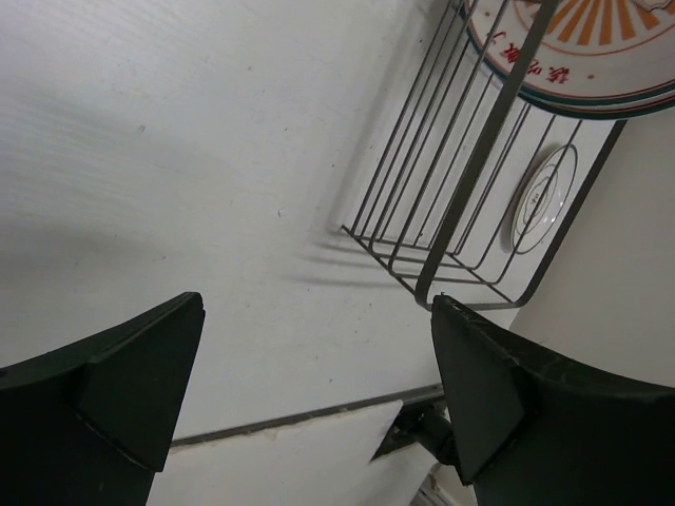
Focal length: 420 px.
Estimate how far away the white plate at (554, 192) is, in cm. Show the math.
True span: about 18.4 cm
Edges: (516, 251), (570, 145)
Span in pixels = sqrt((570 - 516)^2 + (251 - 145)^2) = 119 px
Depth = focal length * true span / span in pixels = 420 * 18.4 / 119 = 64.9 cm
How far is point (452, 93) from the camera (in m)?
0.39
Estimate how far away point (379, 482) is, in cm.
75.9
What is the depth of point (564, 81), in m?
0.29
